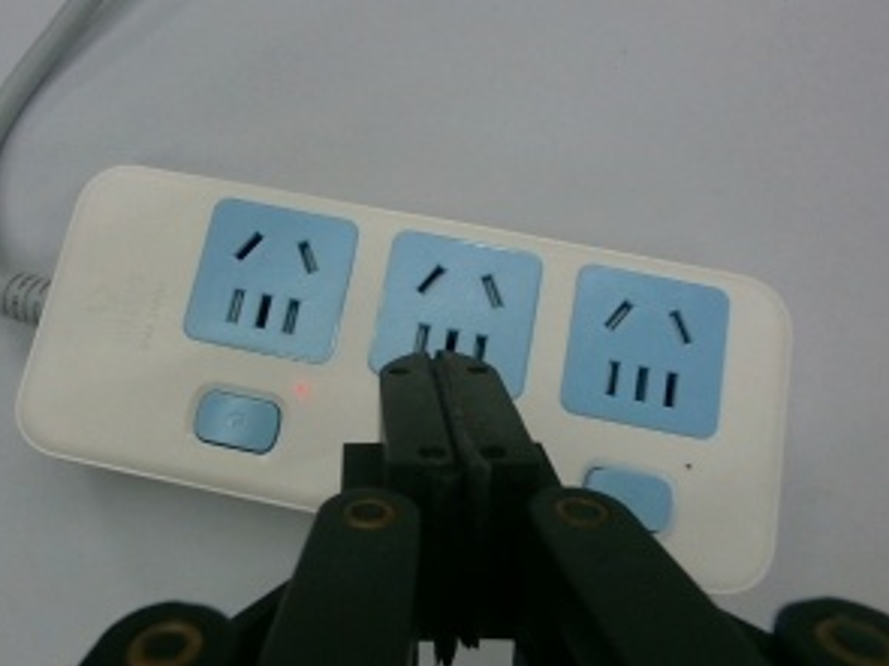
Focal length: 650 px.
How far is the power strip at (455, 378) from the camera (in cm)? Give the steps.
Physical span ≈ 16.5 cm
Opposite edges: (50, 299), (781, 443)
Apparent span = √((781 − 50)² + (443 − 299)²) = 745 px
Depth = focal length × physical span / apparent span = 650 × 16.5 / 745 = 14.4 cm
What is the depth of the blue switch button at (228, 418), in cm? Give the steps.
Physical span ≈ 1.9 cm
Opposite edges: (196, 411), (278, 431)
Apparent span = √((278 − 196)² + (431 − 411)²) = 84 px
Depth = focal length × physical span / apparent span = 650 × 1.9 / 84 = 14.7 cm
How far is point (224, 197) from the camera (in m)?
0.152
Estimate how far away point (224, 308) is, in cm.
14.7
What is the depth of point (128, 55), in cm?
19.4
